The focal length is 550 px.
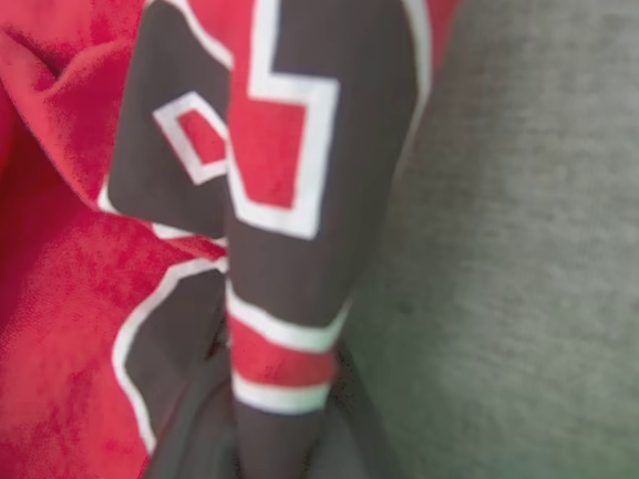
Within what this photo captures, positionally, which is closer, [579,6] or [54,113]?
[579,6]

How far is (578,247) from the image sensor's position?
0.225ft

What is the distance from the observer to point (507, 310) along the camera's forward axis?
74 millimetres

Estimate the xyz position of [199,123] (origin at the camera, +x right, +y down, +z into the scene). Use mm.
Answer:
(-20, -19, 89)

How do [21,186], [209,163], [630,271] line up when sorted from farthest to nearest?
[21,186] → [209,163] → [630,271]

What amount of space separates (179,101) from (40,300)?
0.183 feet

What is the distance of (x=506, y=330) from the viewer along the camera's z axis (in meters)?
0.074

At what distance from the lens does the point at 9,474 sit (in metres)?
0.105

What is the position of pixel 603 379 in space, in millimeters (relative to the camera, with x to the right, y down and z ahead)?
(34, 17, 68)

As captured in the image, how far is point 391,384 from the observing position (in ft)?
0.278

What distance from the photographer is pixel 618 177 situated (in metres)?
0.066

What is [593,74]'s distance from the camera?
67mm

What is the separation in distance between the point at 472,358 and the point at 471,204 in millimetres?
21

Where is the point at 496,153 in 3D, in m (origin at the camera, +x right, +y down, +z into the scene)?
(0.023, -0.011, 0.074)

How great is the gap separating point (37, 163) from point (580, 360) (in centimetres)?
11.2

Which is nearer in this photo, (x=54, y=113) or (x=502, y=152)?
(x=502, y=152)

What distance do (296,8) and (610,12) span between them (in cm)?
3.6

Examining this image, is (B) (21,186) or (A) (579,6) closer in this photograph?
(A) (579,6)

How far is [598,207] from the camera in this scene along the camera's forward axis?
0.221ft

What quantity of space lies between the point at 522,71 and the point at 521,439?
0.048 m

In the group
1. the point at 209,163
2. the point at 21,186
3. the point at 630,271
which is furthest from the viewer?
the point at 21,186

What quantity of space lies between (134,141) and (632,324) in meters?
0.078

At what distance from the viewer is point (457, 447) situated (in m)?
0.079
